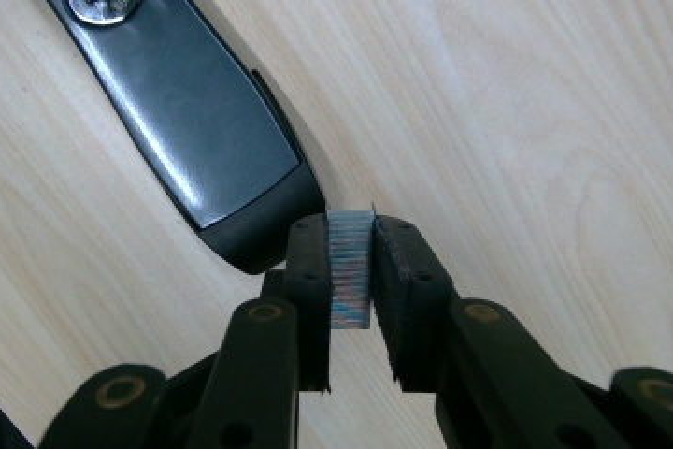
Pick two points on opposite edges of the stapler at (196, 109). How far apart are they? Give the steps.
Actual size ≈ 4.8 cm
Edges: (138, 148), (254, 73)
Apparent size = √((254 − 138)² + (148 − 73)²) = 138 px
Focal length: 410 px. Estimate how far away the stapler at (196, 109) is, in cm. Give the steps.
Distance from the camera = focal length × actual size ÷ apparent size = 410 × 4.8 ÷ 138 = 14.3 cm
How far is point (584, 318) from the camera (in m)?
0.165
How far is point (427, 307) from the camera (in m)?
0.073
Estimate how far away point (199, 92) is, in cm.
13.7
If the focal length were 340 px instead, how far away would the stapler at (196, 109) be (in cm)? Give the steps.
Distance from the camera = focal length × actual size ÷ apparent size = 340 × 4.8 ÷ 138 = 11.8 cm
